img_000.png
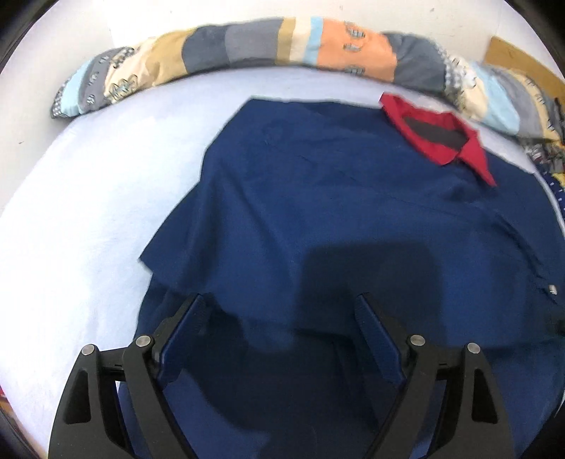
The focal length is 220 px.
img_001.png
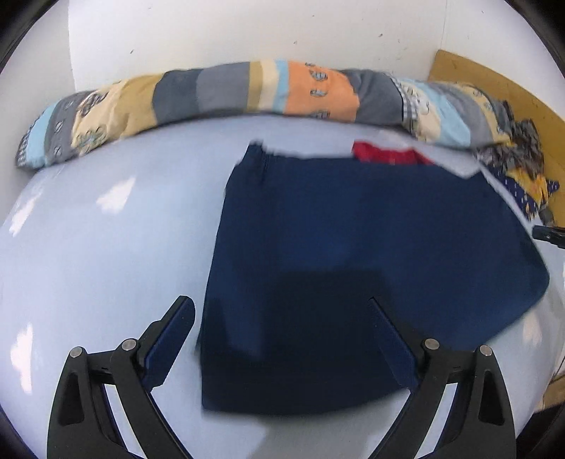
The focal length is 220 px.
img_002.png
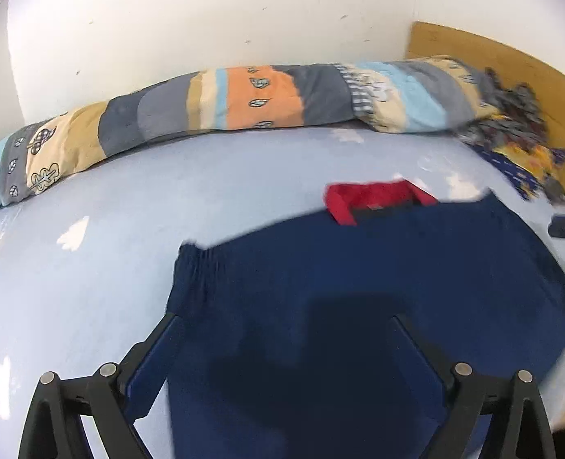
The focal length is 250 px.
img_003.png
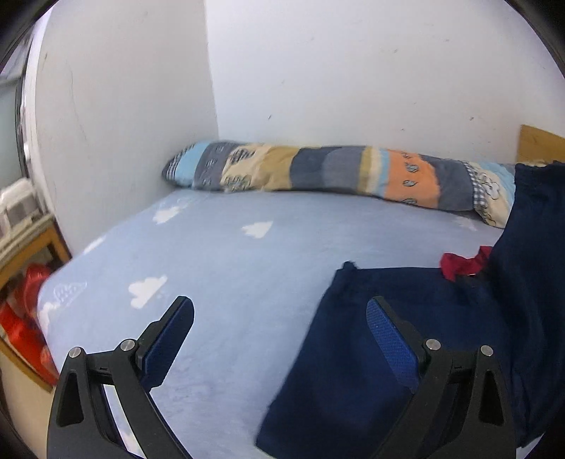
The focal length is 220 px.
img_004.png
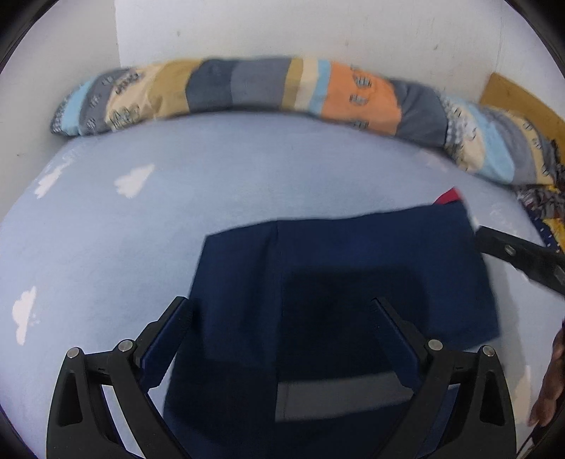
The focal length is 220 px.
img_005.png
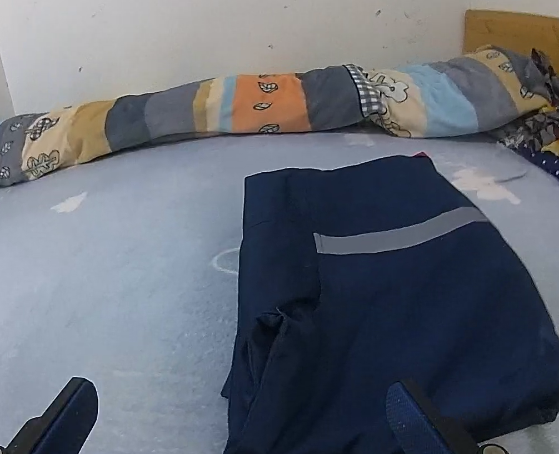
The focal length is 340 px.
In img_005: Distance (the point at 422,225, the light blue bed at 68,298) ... 0.38 metres
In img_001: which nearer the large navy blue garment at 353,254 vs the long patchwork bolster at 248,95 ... the large navy blue garment
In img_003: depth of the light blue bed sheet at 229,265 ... 0.42 metres
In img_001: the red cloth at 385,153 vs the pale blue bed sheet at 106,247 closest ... the pale blue bed sheet
